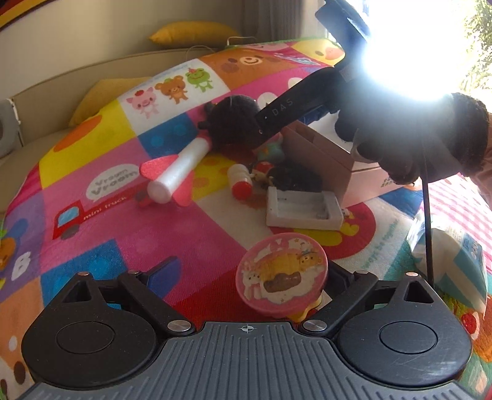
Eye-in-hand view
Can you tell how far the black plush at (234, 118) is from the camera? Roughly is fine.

31 centimetres.

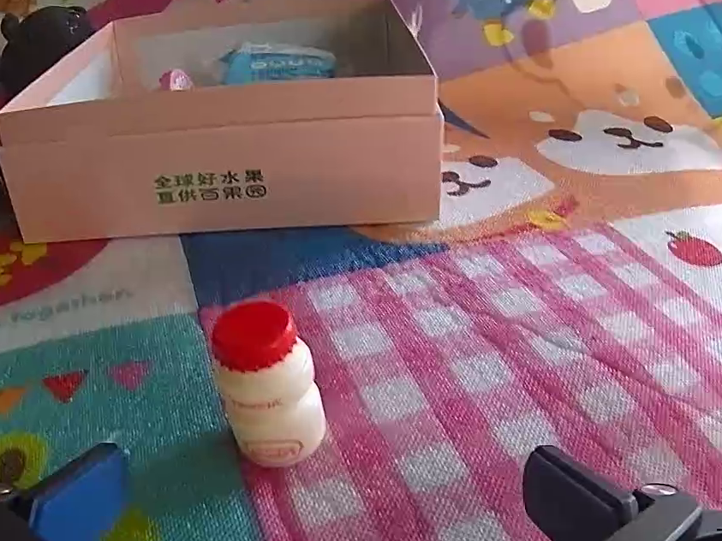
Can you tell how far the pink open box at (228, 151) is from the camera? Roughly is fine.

26 centimetres.

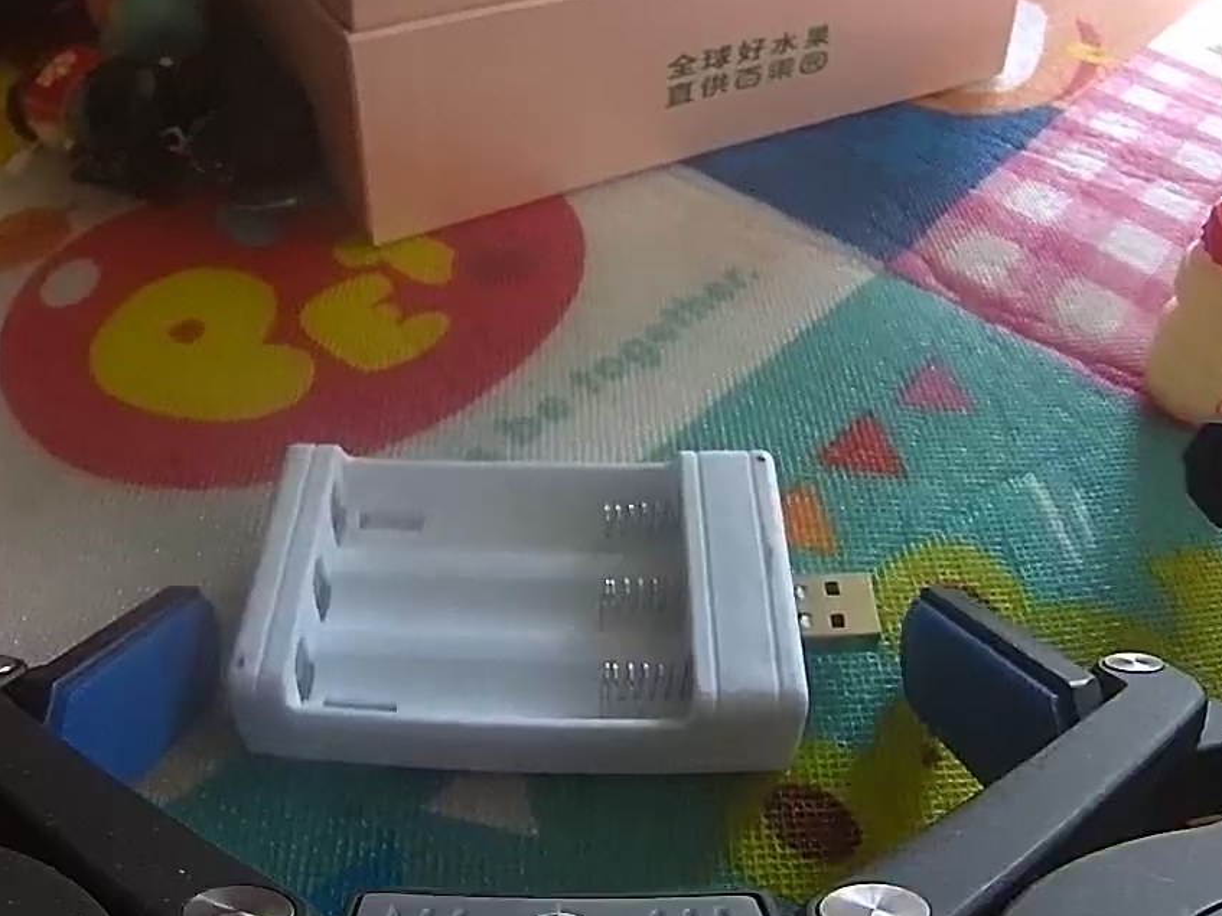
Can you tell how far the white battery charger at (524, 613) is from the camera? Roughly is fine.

14 centimetres.

